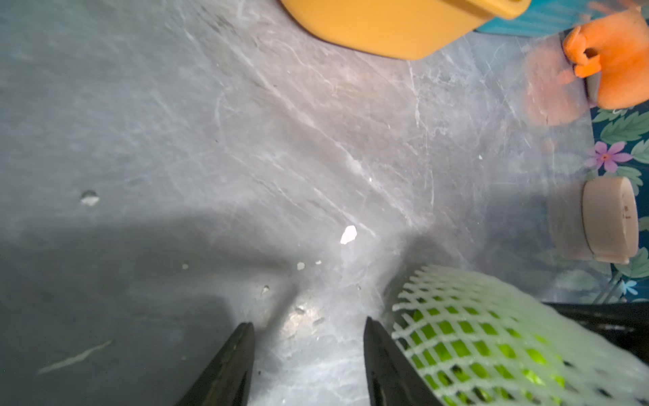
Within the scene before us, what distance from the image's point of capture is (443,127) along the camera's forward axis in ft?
0.64

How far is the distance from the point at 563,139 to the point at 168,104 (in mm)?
536

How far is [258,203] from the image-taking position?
0.369ft

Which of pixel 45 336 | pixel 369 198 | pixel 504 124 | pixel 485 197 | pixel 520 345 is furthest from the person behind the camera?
pixel 504 124

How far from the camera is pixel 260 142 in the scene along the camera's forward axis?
0.12 meters

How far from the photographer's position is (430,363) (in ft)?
0.40

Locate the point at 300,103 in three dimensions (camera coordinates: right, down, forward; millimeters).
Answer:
(-7, -53, 128)

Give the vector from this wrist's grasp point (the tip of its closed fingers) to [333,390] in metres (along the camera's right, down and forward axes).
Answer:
(0.011, 0.046, 0.030)

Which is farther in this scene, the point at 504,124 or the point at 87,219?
the point at 504,124

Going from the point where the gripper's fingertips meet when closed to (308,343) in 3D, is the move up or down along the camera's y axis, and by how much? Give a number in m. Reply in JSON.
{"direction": "down", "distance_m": 0.019}

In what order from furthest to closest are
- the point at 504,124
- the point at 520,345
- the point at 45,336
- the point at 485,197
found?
the point at 504,124 → the point at 485,197 → the point at 520,345 → the point at 45,336

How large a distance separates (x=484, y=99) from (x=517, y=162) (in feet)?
0.29

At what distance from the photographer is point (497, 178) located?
239 millimetres

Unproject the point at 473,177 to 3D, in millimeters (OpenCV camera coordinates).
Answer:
(151, -24, 214)

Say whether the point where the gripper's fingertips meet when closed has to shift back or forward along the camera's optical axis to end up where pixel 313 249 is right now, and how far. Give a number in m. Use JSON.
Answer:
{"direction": "forward", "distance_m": 0.030}

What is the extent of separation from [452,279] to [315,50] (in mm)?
159

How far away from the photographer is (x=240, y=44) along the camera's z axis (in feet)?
0.37

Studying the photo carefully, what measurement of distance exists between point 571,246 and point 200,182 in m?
0.51

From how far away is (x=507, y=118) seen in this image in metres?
0.26

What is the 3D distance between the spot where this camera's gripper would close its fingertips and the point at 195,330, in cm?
5.0

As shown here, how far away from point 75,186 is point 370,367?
124 millimetres

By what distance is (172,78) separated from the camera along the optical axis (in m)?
0.10

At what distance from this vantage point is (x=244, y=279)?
107 mm

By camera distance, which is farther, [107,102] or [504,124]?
[504,124]

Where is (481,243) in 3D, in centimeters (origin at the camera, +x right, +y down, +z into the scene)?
(15.8, 3.4, 21.3)

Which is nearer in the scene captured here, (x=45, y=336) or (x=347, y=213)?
(x=45, y=336)

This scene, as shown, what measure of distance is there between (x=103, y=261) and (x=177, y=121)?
0.06 m
